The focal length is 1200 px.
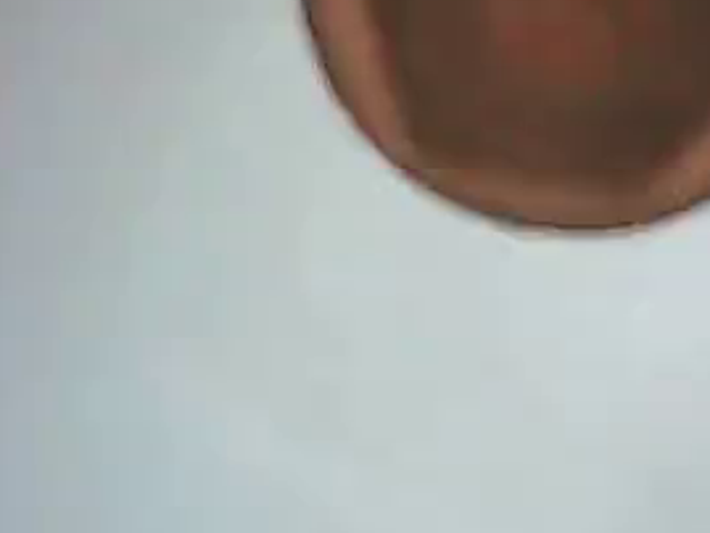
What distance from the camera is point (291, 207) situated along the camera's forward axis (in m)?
0.21

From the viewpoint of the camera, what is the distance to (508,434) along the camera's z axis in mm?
231

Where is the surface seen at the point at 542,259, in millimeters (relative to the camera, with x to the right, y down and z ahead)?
(33, -1, 217)

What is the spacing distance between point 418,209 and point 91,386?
0.07 m

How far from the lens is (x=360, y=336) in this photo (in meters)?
0.22

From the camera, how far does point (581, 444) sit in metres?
0.23

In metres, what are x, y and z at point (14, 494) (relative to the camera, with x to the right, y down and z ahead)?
(-0.064, 0.043, 0.223)

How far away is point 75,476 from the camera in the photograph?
223mm

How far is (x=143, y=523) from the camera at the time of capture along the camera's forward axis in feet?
0.75

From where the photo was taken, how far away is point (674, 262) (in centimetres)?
22.1

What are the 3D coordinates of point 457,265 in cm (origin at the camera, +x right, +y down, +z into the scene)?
(1.8, 0.0, 21.5)

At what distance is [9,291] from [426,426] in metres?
0.08

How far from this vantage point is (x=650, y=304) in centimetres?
22.3

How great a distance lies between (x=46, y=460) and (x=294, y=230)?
65mm

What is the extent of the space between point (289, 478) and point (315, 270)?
0.04 meters

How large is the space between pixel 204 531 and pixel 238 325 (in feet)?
0.15

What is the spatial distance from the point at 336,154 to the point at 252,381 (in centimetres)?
4.6

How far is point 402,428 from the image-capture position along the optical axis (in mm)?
228
